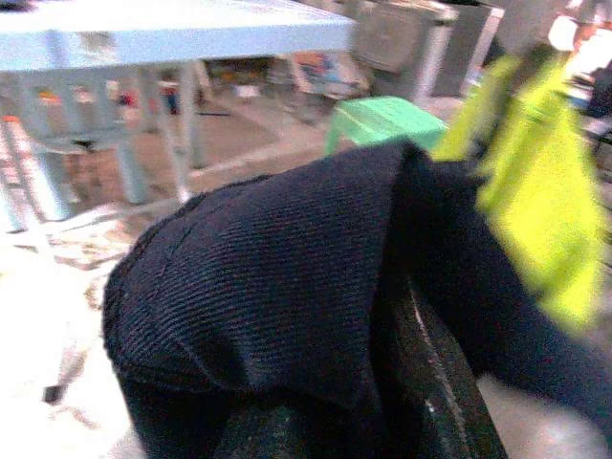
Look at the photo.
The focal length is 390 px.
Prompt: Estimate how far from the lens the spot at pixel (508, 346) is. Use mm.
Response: 93

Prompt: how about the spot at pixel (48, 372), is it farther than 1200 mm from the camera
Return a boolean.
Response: false

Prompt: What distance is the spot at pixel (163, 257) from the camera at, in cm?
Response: 7

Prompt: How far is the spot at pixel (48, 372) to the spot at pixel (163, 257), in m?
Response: 1.04

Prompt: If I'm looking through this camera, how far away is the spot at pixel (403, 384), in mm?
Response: 63

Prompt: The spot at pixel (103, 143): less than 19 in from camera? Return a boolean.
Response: false

